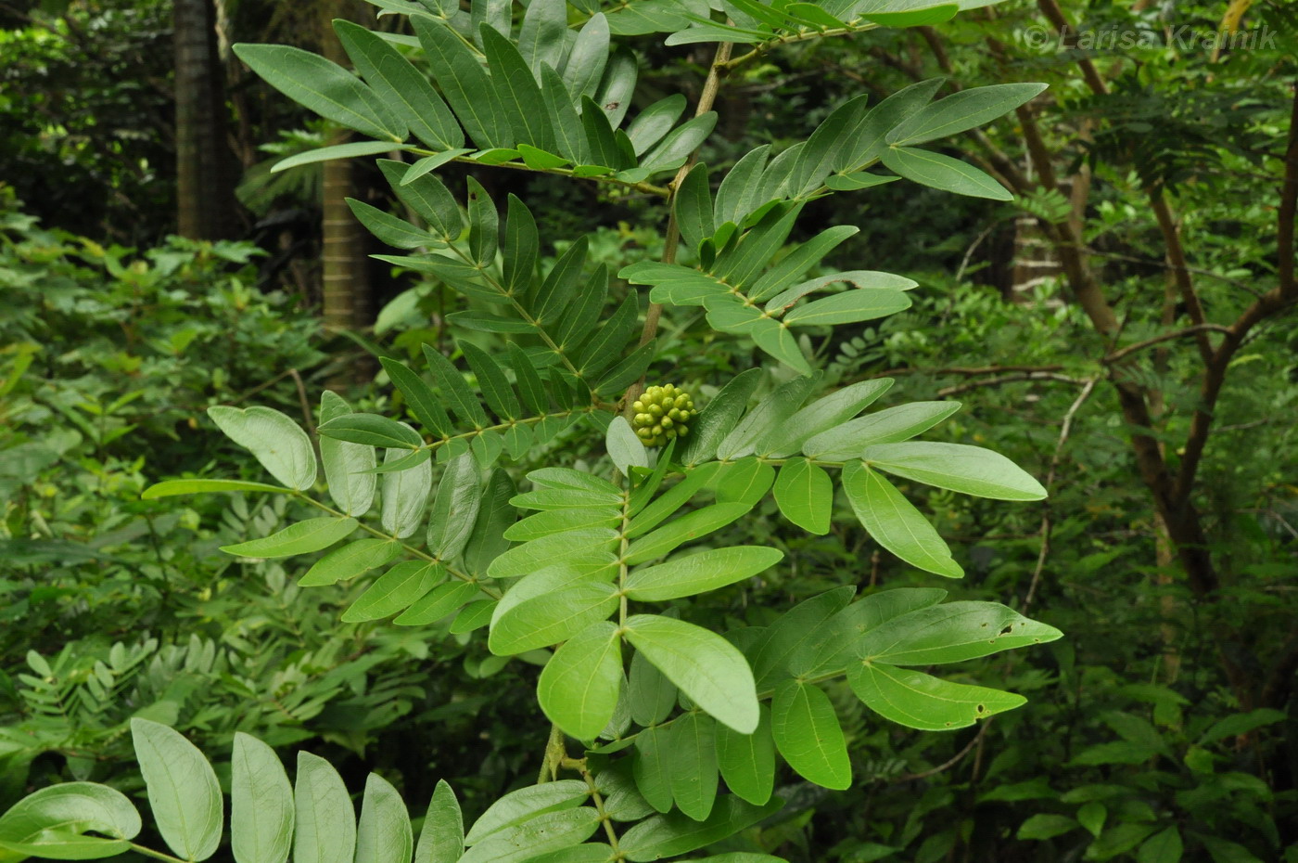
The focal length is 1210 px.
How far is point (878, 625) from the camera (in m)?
0.46
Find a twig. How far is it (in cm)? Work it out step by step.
Position in the image: (1049, 483)
Endpoints: (1023, 612), (1090, 379)
Span in the image = √((1090 - 1023)² + (612 - 379)²) = 242 px
Actual span ≈ 18.0 cm
Depth = focal length · actual span / span in the image = 1210 · 18.0 / 242 = 90.0 cm
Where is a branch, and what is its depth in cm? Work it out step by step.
Position in the image: (1009, 381)
Endpoints: (937, 392), (1087, 381)
Span in the image = √((1087 - 937)² + (392 - 381)²) = 150 px
Actual span ≈ 11.9 cm
Depth = focal length · actual span / span in the image = 1210 · 11.9 / 150 = 96.0 cm
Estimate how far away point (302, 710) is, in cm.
74.0
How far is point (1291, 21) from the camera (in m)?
0.77
